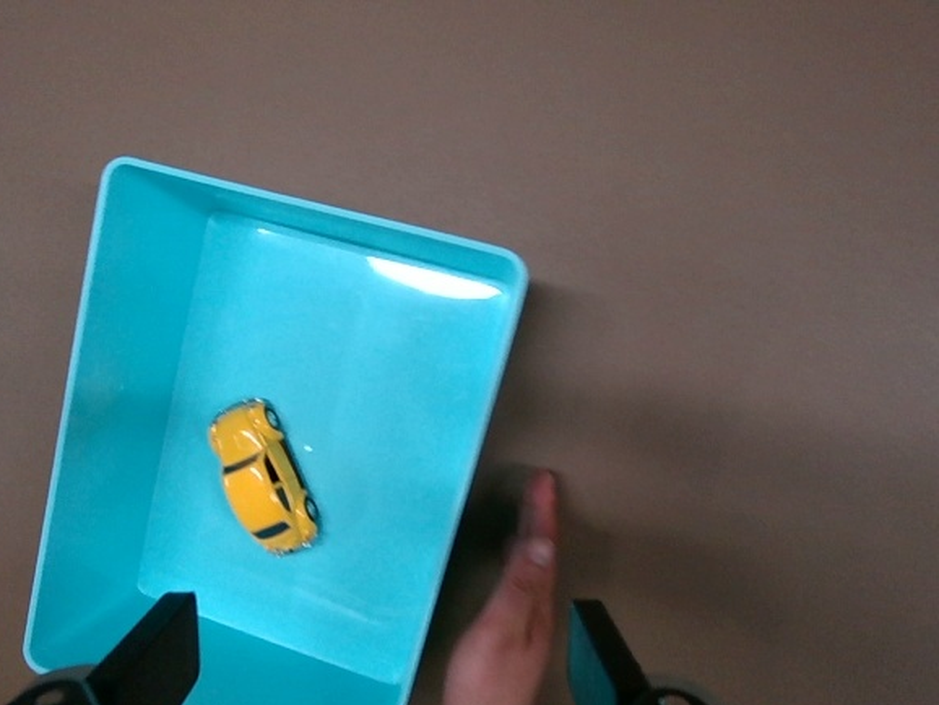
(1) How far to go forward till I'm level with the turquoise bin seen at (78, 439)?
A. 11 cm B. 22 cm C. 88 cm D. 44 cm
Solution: B
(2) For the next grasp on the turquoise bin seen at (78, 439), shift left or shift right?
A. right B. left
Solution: B
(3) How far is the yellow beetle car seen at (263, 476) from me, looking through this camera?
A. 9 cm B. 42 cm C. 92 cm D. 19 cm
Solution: B
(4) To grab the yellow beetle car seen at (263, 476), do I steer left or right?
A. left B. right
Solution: A
